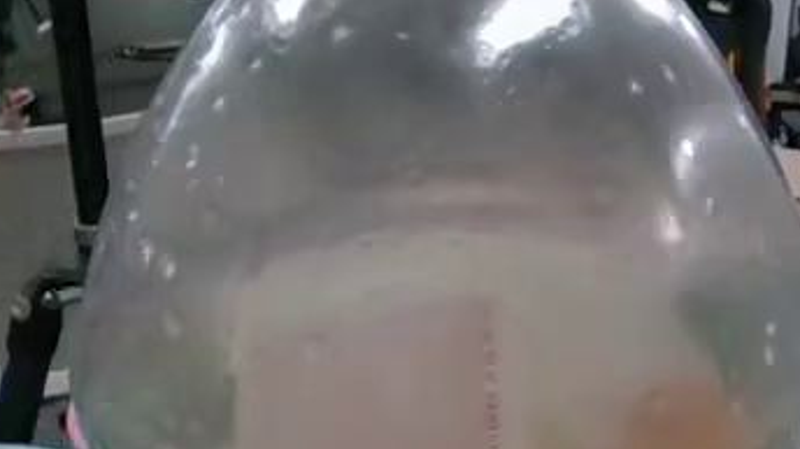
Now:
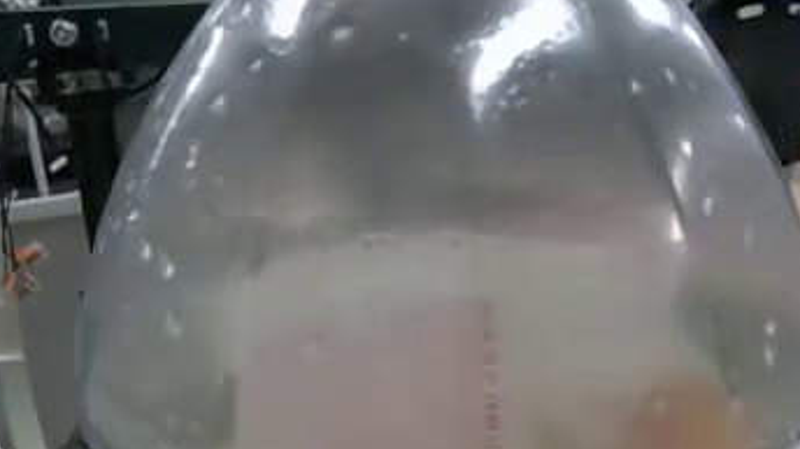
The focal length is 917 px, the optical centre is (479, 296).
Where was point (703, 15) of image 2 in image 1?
hidden
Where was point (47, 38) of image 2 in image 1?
out of view
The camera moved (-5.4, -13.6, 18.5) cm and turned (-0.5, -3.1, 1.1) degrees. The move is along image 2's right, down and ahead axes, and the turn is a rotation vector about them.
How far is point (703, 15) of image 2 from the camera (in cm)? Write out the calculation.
Match in image 1: hidden, so can't triangulate
Depth ≈ 300.4 cm
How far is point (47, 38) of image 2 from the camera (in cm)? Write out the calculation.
Match in image 1: out of view, so can't triangulate
Depth ≈ 56.4 cm
